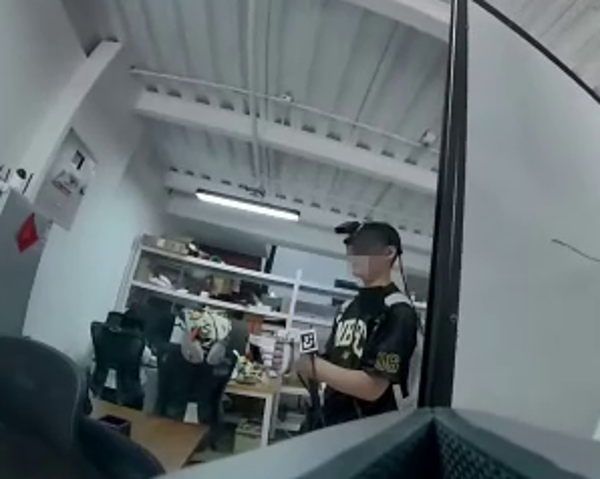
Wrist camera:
The distance from the camera to the point at (x=309, y=141) comes out to 9.8 feet.
Depth comparison of the point at (x=202, y=345) and the point at (x=532, y=286): the farther is the point at (x=202, y=345).
The camera depth at the point at (x=276, y=117) is 9.7 feet.
For the point at (x=220, y=143) versus the point at (x=178, y=425), closer to the camera is the point at (x=178, y=425).
The camera depth at the point at (x=204, y=429) is 4.9 feet.
